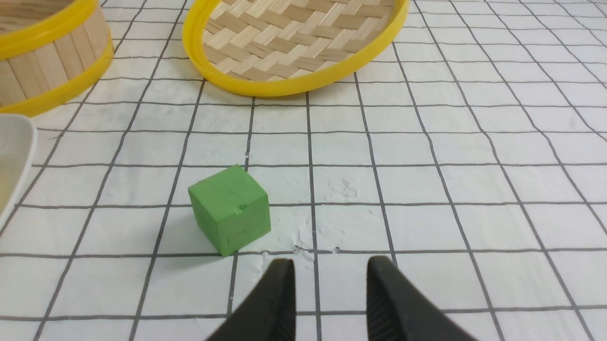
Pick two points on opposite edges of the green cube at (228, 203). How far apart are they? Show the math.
True size ≈ 4.7 cm
Edge pixels: (212, 175), (252, 242)
Apparent size = √((252 - 212)² + (242 - 175)²) = 78 px
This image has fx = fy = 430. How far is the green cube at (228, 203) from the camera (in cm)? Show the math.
Distance = focal length · true size / apparent size = 430 · 4.7 / 78 = 25.9 cm
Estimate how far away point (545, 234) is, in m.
0.280
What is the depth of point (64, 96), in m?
0.371
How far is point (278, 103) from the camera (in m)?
0.383
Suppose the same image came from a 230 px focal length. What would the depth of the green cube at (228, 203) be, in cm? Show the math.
Distance = focal length · true size / apparent size = 230 · 4.7 / 78 = 13.9 cm
